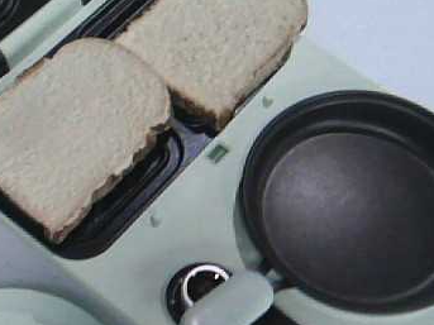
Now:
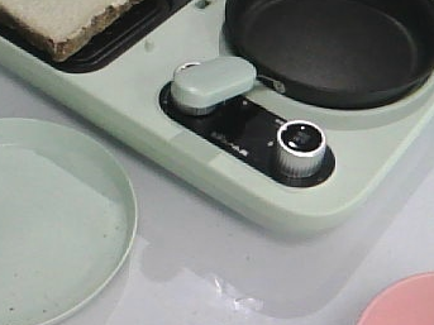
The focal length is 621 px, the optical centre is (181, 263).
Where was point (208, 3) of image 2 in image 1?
[223, 151]
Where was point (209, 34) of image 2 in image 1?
[223, 202]
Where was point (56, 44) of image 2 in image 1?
[52, 232]
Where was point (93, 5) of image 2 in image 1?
[92, 173]
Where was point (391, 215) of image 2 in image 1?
out of view
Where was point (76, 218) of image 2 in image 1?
out of view
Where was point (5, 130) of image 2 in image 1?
[1, 298]
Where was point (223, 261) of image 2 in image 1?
out of view
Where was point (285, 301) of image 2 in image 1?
out of view
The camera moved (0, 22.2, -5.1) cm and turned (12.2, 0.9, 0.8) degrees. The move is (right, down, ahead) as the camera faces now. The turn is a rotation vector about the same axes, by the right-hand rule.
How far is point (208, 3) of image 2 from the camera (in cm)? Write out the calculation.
In image 1: (223, 151)
Lens distortion: small
With the camera's turn undone = (223, 151) rotated by (-12.2, -0.9, -0.8) degrees = (212, 284)
Parallax in y = 284 - 3 = 281 px
Pixels from centre = 284 - 263 = 21 px
Depth = (focal length * move down - pixels from centre * move ahead) / parallax = (621 * 22.2 - 21 * (-5.1)) / 281 = (13786.2 - (-107.1)) / 281 = 13893.3 / 281 = 49.4 cm
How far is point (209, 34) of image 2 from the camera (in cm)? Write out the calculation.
In image 1: (223, 202)
Lens distortion: small
With the camera's turn undone = (223, 202) rotated by (-12.2, -0.9, -0.8) degrees = (213, 334)
Parallax in y = 334 - 34 = 300 px
Pixels from centre = 334 - 263 = 71 px
Depth = (focal length * move down - pixels from centre * move ahead) / parallax = (621 * 22.2 - 71 * (-5.1)) / 300 = (13786.2 - (-362.1)) / 300 = 14148.3 / 300 = 47.2 cm
